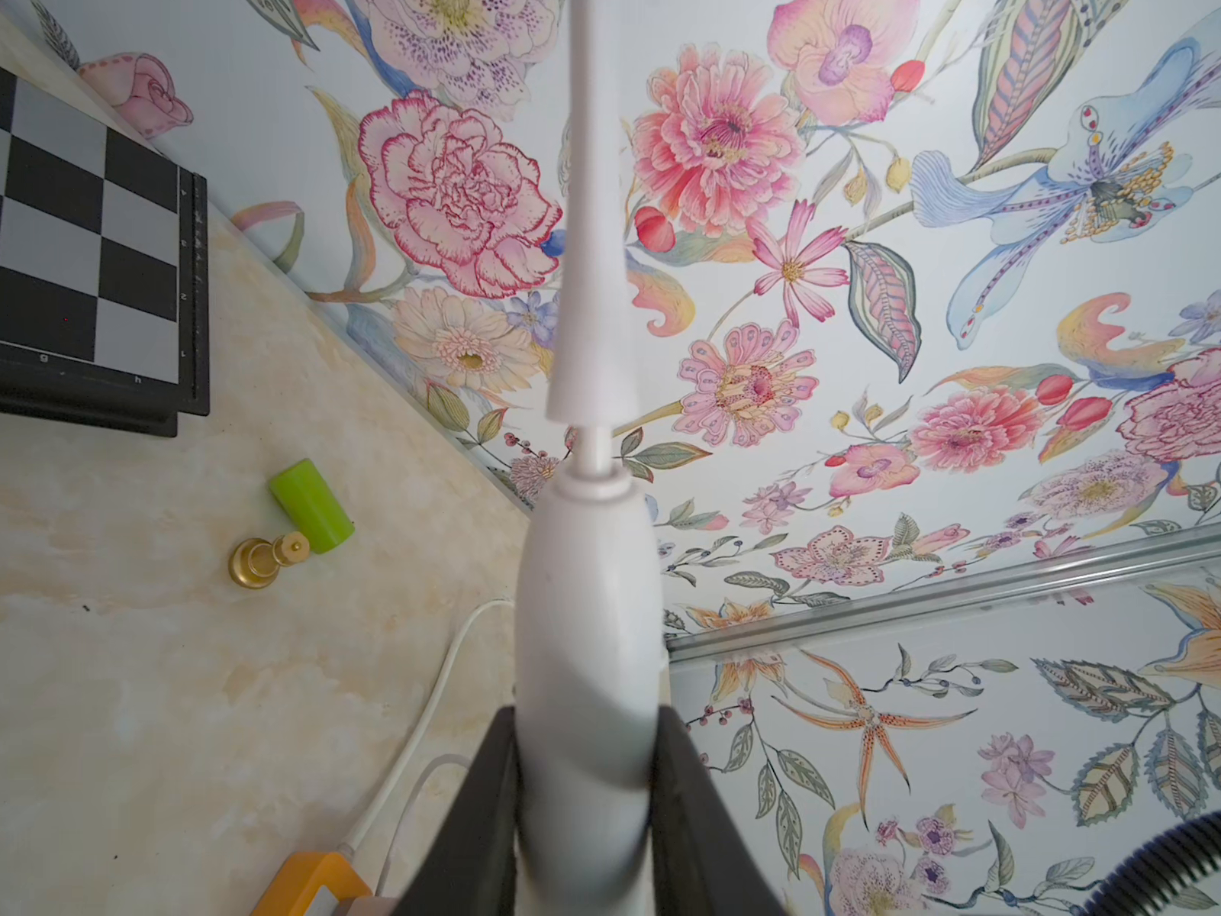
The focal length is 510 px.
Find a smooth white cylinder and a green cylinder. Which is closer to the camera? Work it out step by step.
Smooth white cylinder: at (588, 602), depth ≈ 6.8 cm
Green cylinder: at (303, 494), depth ≈ 34.0 cm
Comparison: 6.8 < 34.0
Closer to the camera: smooth white cylinder
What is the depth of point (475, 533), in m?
0.523
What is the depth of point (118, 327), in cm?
26.8
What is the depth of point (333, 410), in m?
0.415
